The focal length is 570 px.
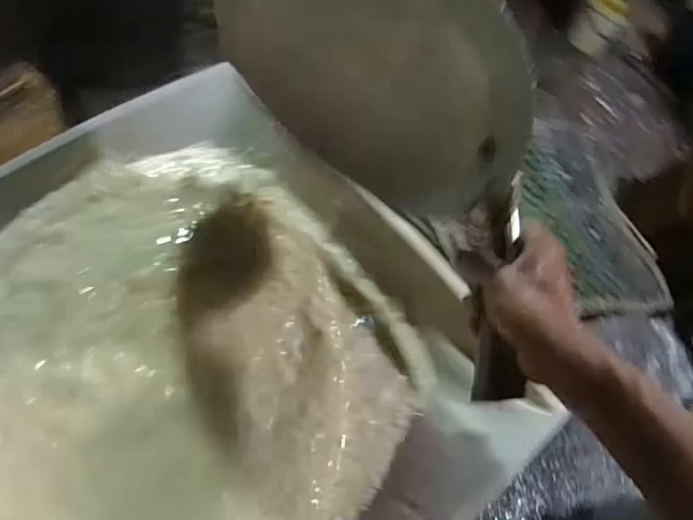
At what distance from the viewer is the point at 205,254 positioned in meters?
0.552

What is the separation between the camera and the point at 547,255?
0.390 metres

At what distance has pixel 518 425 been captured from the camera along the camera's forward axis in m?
0.513

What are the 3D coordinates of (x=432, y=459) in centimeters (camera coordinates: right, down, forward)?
(8.4, 18.1, 50.4)

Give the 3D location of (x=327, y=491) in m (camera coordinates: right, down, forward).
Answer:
(-0.014, 0.206, 0.481)

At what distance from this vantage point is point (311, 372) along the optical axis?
0.537 metres

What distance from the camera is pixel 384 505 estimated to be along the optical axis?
0.478m

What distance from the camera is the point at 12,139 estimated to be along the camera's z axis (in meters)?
1.467

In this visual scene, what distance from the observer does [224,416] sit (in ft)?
1.594

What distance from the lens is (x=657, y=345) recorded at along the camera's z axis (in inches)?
85.44

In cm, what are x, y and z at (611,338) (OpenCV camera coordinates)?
(109.1, 27.0, 213.1)

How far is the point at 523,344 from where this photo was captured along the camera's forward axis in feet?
1.189
